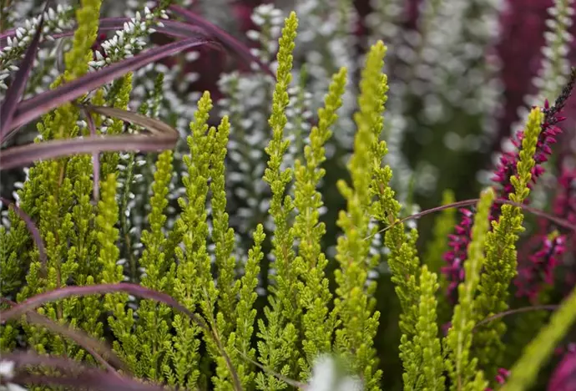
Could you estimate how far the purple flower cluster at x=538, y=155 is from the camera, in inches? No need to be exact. 19
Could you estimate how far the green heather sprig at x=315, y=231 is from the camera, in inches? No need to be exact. 18
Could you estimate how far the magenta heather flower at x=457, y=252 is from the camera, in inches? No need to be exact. 20
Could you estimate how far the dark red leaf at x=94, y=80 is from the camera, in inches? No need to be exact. 17
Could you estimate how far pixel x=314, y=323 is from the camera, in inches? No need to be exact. 18
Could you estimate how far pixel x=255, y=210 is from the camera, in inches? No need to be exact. 25
